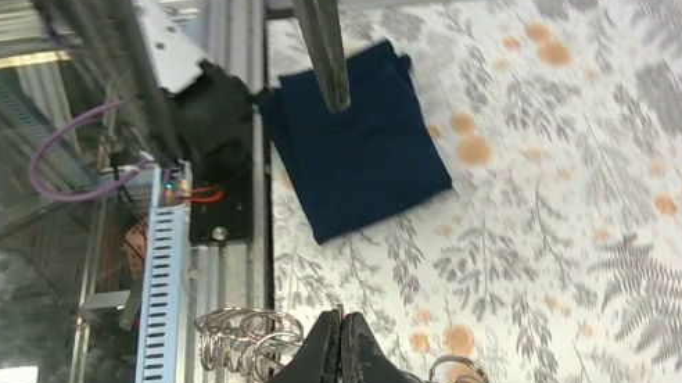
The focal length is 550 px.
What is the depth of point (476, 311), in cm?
53.8
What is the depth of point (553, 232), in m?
0.57
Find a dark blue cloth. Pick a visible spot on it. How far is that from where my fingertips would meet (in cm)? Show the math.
Where the fingertips would meet: pixel (343, 321), depth ≈ 14.9 cm
Dark blue cloth: pixel (363, 163), depth ≈ 58.8 cm
Forward = object depth - fingertip depth = 58.8 - 14.9 = 43.9 cm
Right of the fingertips ≈ 2.0 cm
Down from the fingertips ≈ -11.6 cm
Total distance = √(forward² + right² + down²) = √(43.9² + 2.0² + (-11.6)²) = 45.5 cm
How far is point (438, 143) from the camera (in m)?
0.63
